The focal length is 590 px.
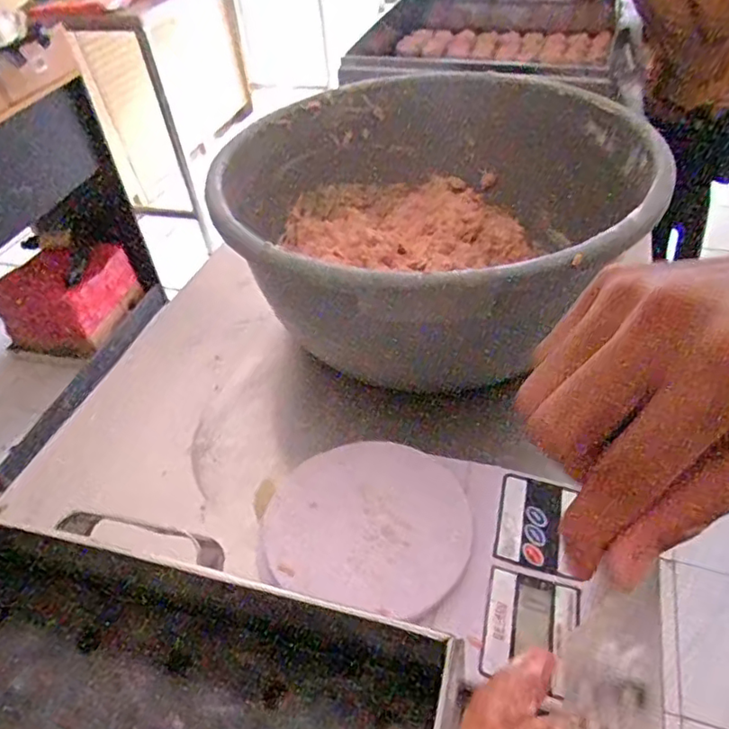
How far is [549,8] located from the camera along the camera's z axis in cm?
110.2

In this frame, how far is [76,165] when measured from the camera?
1553 millimetres

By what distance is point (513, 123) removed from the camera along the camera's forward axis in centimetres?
64.5

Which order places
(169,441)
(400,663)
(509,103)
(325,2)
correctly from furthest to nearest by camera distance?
(325,2) → (509,103) → (169,441) → (400,663)

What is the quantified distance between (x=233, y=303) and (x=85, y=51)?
5.973ft

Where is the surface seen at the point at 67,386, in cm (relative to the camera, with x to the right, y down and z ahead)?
(-86.3, 6.4, 170.8)

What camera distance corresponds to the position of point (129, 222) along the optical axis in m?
1.735

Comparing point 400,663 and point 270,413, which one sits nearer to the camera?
point 400,663

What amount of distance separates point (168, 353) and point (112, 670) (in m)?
0.333

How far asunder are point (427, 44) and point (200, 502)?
3.250ft

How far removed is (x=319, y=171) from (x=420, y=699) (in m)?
0.510

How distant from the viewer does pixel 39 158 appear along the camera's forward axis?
4.938 feet

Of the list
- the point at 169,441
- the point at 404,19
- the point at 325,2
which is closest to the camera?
the point at 169,441

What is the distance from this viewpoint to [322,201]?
0.644 metres

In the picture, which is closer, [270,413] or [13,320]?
[270,413]

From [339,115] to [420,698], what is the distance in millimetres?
541

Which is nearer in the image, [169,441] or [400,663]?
[400,663]

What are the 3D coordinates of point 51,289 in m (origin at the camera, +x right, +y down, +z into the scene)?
(-0.920, -0.221, 1.733)

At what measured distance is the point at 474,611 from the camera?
0.359 meters

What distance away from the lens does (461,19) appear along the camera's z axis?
1.231 metres

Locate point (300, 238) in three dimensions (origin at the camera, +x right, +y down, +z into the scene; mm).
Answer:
(-66, -129, 601)

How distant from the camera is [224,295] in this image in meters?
0.646

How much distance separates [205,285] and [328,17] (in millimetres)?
2178
